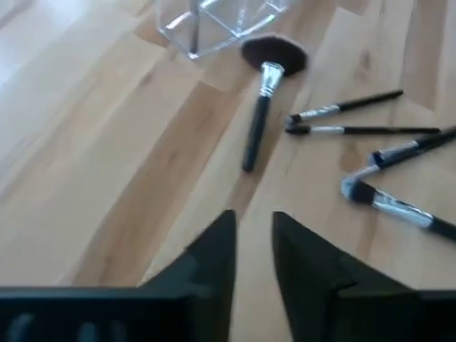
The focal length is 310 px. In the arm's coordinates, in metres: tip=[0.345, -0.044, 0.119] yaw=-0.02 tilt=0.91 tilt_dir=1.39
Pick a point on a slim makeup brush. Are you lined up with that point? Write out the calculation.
Slim makeup brush: pixel (358, 191)
Going straight down, the gripper lands at: (213, 288)
Offset right in the image ≈ 0.112 m
Offset up in the image ≈ 0.074 m
Image right, in the arm's axes = (cos(yaw), sin(yaw)) = (cos(-0.02), sin(-0.02)) = (1.000, -0.020)
Image up, in the arm's axes = (-sin(yaw), cos(yaw)) = (0.020, 1.000)
Move = offset right * image right + offset up * image up = 0.112 * (1.000, -0.020) + 0.074 * (0.020, 1.000) = (0.113, 0.072) m
Goal = tip + move = (0.345, -0.044) + (0.113, 0.072) = (0.458, 0.028) m
Length of the move = sqrt(0.113^2 + 0.072^2) = 0.134 m
Lined up (within 0.02 m)? 0.134 >= 0.02, so no
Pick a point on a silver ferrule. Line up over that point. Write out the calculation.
Silver ferrule: pixel (272, 70)
Going straight down, the gripper lands at: (213, 288)
Offset right in the image ≈ 0.048 m
Offset up in the image ≈ 0.200 m
Image right, in the arm's axes = (cos(yaw), sin(yaw)) = (cos(-0.02), sin(-0.02)) = (1.000, -0.020)
Image up, in the arm's axes = (-sin(yaw), cos(yaw)) = (0.020, 1.000)
Move = offset right * image right + offset up * image up = 0.048 * (1.000, -0.020) + 0.200 * (0.020, 1.000) = (0.052, 0.199) m
Goal = tip + move = (0.345, -0.044) + (0.052, 0.199) = (0.397, 0.155) m
Length of the move = sqrt(0.052^2 + 0.199^2) = 0.206 m
Lined up before the move (within 0.02 m)? 0.206 >= 0.02, so no
